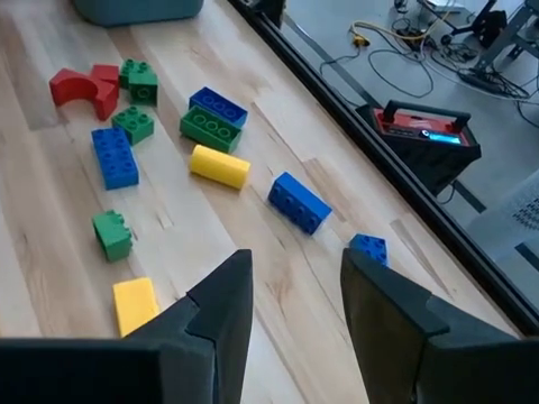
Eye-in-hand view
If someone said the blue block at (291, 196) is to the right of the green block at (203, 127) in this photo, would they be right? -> yes
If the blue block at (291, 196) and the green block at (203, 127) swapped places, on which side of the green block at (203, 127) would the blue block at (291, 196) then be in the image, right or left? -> left
